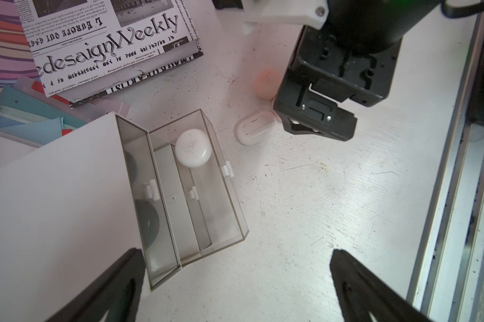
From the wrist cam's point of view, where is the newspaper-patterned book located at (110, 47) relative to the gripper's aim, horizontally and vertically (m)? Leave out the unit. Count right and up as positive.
[-0.221, +0.105]
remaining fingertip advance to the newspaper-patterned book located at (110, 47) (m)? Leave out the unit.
0.276
